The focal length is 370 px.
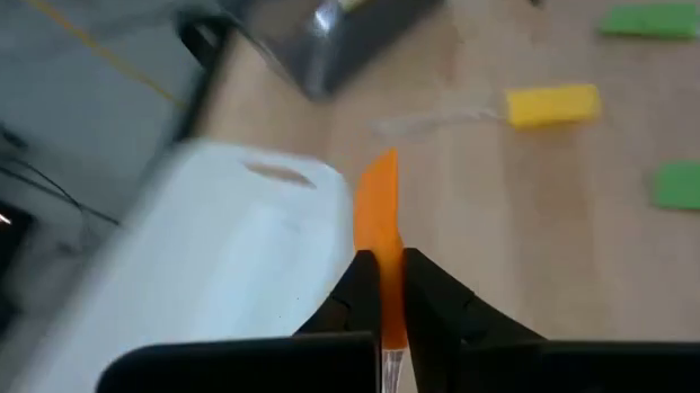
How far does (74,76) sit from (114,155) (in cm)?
124.1

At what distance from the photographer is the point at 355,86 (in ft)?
1.155

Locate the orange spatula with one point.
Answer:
(379, 223)

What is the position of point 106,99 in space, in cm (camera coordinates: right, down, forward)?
(-159.3, -63.5, 239.6)

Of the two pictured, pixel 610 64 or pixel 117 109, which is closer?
pixel 610 64

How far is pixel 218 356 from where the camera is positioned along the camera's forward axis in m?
0.035

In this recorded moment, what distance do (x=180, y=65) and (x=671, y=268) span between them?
2.546 m

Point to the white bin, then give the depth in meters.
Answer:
[218, 264], 0.277 meters

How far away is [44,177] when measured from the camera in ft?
7.187

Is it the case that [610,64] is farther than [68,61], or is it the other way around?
[68,61]

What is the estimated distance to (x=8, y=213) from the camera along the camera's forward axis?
187.4cm

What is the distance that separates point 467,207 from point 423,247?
41 millimetres

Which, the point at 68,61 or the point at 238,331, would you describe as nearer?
the point at 238,331

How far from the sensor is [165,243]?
0.963 feet

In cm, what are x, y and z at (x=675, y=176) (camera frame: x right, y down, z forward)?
(19.4, -1.2, 21.1)

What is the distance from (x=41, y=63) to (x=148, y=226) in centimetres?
388.4

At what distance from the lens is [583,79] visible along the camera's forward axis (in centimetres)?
26.8

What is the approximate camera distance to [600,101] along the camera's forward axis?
0.833 ft

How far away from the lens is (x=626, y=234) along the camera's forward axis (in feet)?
0.680
